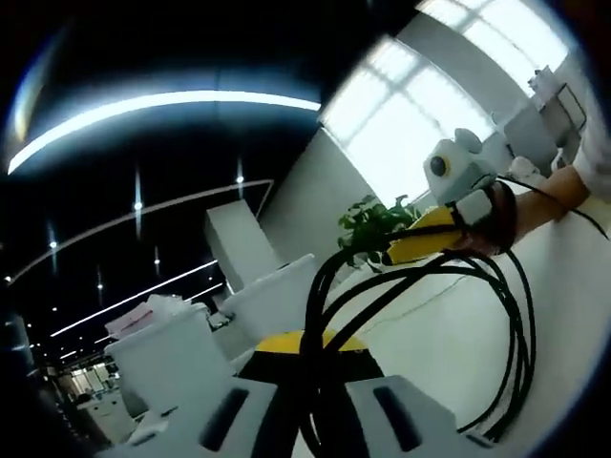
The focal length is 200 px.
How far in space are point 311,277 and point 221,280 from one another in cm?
502.9

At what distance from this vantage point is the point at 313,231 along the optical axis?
3.592 meters

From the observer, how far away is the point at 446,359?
0.502 feet

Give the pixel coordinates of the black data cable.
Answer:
(517, 326)

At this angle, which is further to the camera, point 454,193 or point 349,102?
point 349,102

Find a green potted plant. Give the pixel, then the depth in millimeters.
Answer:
[372, 224], 830 millimeters

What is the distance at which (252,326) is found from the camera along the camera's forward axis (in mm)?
597

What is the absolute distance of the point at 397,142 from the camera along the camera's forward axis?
211.7 cm

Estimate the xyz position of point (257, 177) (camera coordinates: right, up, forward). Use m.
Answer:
(-0.984, 0.976, 3.432)

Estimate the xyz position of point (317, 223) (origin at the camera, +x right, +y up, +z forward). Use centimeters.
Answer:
(9.1, 14.8, 346.1)

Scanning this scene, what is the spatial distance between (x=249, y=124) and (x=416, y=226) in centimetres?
280.1

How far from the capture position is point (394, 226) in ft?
2.650

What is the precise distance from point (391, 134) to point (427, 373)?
2.540 metres

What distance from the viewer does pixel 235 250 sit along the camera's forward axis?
288.9cm

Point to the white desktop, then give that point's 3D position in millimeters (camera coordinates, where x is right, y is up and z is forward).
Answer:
(449, 353), at (156, -138, 158)

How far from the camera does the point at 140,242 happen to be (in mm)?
2729

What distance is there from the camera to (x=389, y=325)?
1.106ft

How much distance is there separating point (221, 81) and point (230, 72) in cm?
14.7

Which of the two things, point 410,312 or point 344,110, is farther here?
point 344,110

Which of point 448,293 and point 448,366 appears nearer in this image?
point 448,366
